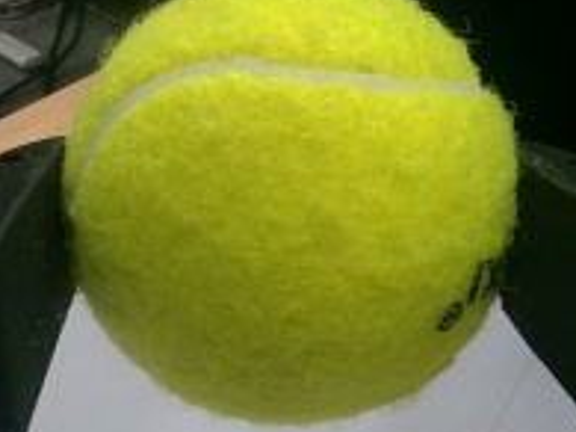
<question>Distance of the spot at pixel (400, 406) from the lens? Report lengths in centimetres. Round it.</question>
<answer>roughly 33 centimetres</answer>
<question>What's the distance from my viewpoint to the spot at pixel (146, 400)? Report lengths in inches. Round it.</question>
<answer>roughly 12 inches</answer>
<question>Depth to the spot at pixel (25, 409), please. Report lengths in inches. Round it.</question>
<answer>roughly 3 inches</answer>
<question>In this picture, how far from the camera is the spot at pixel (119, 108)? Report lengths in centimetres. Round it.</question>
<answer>roughly 9 centimetres</answer>
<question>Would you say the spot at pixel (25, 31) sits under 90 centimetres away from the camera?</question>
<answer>no</answer>
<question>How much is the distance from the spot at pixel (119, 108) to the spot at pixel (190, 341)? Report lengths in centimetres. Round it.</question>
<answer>roughly 3 centimetres</answer>
